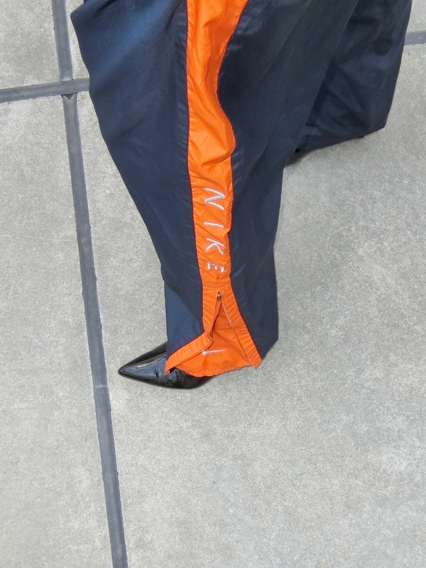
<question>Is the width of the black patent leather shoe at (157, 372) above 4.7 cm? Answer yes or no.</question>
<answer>yes</answer>
